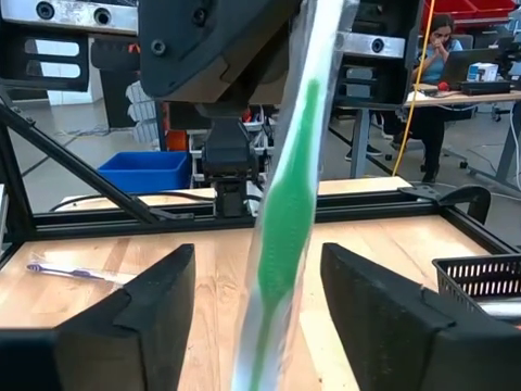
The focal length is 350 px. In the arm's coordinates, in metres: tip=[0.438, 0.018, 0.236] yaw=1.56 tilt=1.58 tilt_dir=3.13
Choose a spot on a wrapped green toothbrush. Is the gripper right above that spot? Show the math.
Wrapped green toothbrush: at (292, 186)
Where the gripper would land: (256, 256)
Error right in the picture ≈ 0.007 m
Error up in the picture ≈ -0.019 m (measured parallel to the ground, though from here the point appears above the landing spot)
Picture right, in the arm's axes = (cos(yaw), sin(yaw)) = (cos(1.56), sin(1.56)) = (0.011, 1.000)
Picture up, in the arm's axes = (-sin(yaw), cos(yaw)) = (-1.000, 0.011)
Move = error right * picture right + error up * picture up = 0.007 * (0.011, 1.000) + (-0.019) * (-1.000, 0.011) = (0.019, 0.007) m
Goal = tip + move = (0.438, 0.018) + (0.019, 0.007) = (0.457, 0.025) m
Distance to move = sqrt(0.019^2 + 0.007^2) = 0.02025 m
Lined up (within 0.02 m)? 0.02025 >= 0.02, so no
